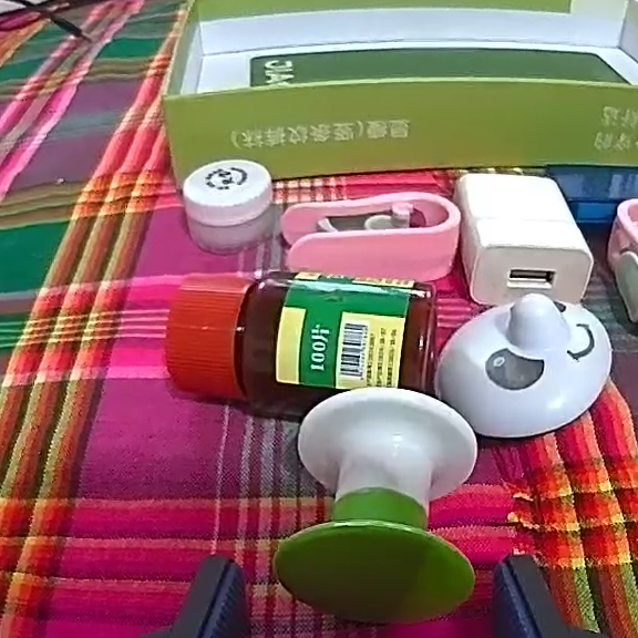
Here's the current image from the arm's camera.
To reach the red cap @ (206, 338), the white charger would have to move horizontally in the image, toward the left.
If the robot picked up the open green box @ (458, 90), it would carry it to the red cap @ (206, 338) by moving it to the left in the frame.
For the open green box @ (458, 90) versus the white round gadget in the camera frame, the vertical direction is up.
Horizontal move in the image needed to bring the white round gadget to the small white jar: left.
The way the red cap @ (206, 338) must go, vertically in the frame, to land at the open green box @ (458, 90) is up.
